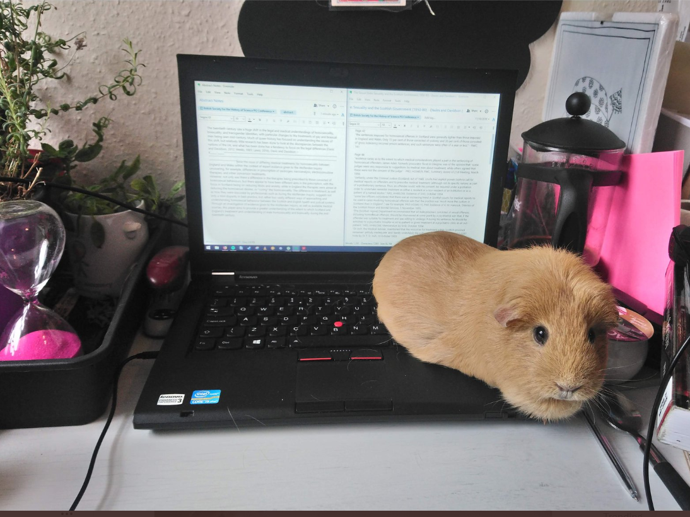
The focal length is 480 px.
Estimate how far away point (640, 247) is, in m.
0.621
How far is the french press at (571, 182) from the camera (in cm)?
62.9
